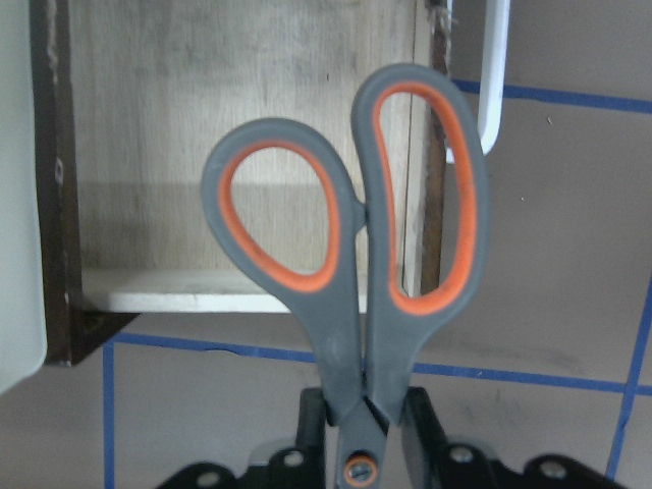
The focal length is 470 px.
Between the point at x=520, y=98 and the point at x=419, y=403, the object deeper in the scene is the point at x=520, y=98.
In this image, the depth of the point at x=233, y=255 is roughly thirteen centimetres.
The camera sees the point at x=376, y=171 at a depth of thirteen centimetres.
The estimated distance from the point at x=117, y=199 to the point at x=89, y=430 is twenty-nine centimetres.
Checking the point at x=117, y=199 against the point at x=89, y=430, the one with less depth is the point at x=117, y=199.
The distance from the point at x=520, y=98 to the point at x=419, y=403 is thirty-two centimetres.
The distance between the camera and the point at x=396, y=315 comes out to fourteen centimetres.
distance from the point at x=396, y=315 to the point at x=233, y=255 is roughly five centimetres
